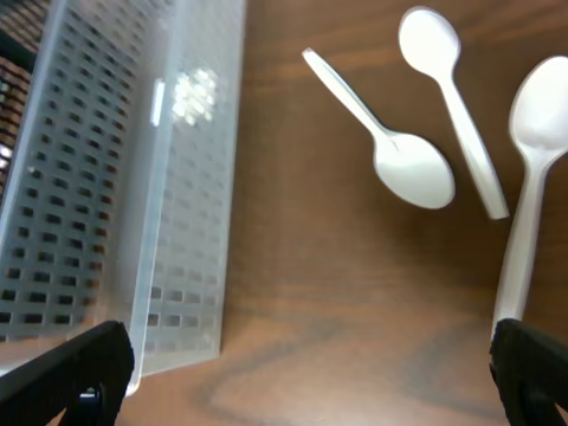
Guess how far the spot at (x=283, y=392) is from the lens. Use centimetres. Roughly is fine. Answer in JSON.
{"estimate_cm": 24}
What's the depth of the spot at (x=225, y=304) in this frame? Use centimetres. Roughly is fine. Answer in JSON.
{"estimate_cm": 27}
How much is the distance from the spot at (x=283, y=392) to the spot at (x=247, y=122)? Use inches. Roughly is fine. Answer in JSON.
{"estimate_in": 8}
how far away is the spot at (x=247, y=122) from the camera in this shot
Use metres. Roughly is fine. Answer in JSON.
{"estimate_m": 0.30}
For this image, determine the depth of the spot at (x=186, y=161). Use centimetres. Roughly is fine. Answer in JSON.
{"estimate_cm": 23}
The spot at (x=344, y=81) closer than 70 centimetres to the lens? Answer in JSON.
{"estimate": true}
